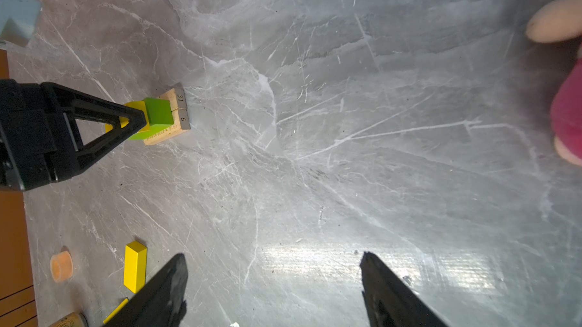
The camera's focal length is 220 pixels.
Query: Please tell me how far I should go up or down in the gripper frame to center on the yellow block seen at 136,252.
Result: Go 18.7cm down.
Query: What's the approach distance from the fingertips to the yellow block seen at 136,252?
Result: About 15.2cm along the axis.
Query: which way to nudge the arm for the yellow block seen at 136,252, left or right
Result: Left, that's it.
